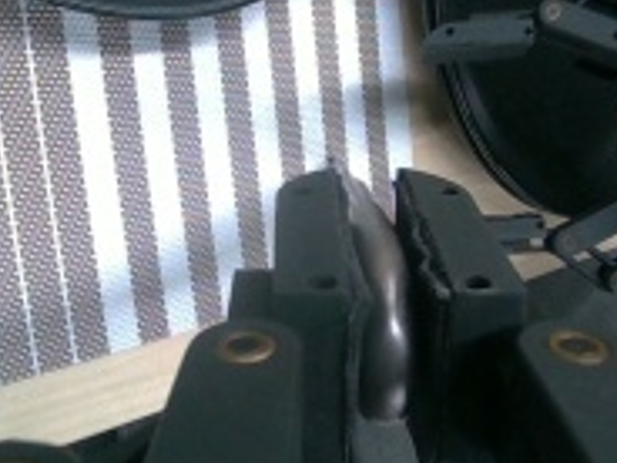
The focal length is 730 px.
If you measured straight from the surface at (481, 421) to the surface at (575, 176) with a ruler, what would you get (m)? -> 0.31 m.
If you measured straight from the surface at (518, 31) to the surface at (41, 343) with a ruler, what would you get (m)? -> 0.19 m.
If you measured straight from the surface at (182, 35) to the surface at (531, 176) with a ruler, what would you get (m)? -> 0.17 m.
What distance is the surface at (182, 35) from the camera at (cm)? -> 26 cm.
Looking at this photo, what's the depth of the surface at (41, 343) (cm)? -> 24 cm.
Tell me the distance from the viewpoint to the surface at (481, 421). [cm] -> 8 cm.
